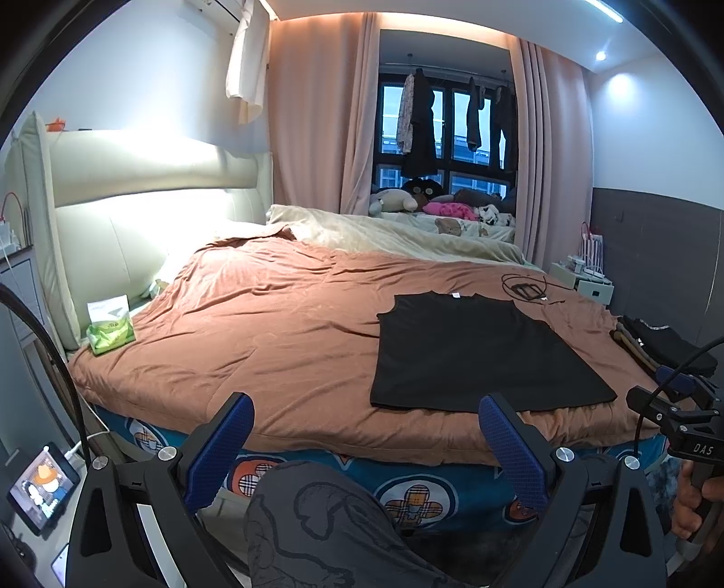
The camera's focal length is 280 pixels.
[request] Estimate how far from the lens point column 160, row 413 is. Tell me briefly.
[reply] Maybe 37 cm.
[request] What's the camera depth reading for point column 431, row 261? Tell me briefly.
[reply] Somewhere near 119 cm.
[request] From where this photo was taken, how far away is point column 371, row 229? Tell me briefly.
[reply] 141 cm or so.
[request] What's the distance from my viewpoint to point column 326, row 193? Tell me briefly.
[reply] Close to 170 cm.
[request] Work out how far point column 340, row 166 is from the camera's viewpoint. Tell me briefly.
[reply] 163 cm or so.
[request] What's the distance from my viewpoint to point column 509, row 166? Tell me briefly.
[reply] 187 cm.
